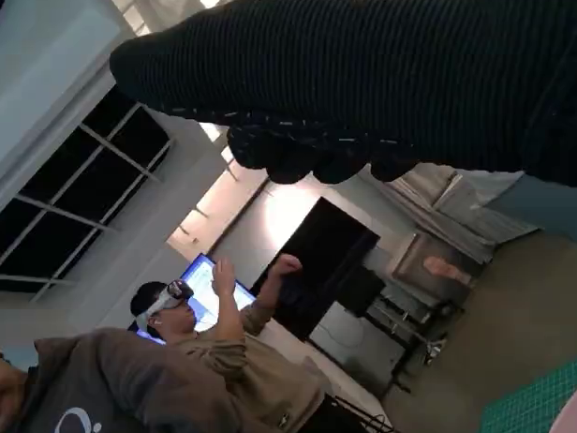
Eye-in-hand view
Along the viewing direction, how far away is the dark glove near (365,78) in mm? 68
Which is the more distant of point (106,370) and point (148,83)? point (106,370)
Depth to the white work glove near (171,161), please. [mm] not found
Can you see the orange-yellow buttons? nope
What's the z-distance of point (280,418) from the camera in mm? 955
